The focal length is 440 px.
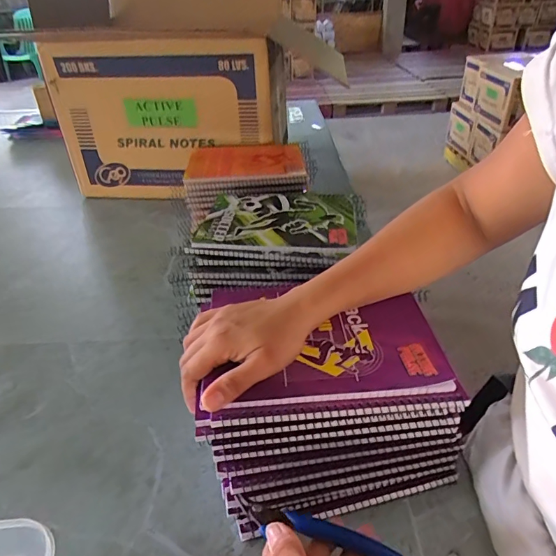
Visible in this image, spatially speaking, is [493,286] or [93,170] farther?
[93,170]

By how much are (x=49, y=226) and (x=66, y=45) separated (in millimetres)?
325

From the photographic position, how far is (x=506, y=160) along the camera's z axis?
347 millimetres

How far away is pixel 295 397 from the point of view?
1.099 ft

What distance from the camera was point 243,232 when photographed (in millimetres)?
551

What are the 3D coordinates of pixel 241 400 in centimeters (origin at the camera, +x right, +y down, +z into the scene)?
(-2.8, 9.4, 33.4)

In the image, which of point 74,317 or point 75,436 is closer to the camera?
point 75,436

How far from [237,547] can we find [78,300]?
0.425m

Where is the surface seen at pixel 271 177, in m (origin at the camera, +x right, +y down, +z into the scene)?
(-0.011, -0.163, 0.712)

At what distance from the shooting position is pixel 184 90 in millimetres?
795

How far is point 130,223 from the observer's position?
85.5 centimetres

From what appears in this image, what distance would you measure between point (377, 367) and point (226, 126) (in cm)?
61.3

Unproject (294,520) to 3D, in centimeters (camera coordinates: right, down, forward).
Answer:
(1.2, 18.0, 32.5)

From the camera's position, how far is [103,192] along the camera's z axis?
3.075ft

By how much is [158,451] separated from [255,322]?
0.181 metres

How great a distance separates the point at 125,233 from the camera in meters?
0.807

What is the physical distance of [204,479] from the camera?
0.402m

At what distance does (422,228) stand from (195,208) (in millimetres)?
415

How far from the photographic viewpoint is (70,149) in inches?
35.68

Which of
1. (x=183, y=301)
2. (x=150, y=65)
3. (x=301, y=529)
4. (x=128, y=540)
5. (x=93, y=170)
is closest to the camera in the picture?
(x=301, y=529)

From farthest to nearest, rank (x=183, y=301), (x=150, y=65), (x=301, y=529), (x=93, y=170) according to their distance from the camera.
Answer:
(x=93, y=170)
(x=150, y=65)
(x=183, y=301)
(x=301, y=529)

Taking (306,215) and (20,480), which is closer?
(20,480)

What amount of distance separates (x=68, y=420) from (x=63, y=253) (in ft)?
1.249
